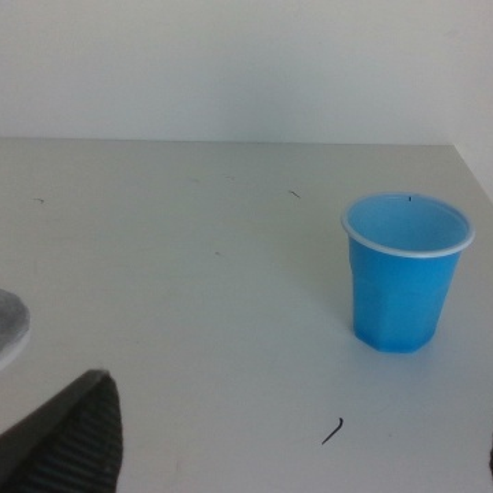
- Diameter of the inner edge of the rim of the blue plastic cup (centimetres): 6.2
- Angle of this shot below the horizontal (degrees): 31
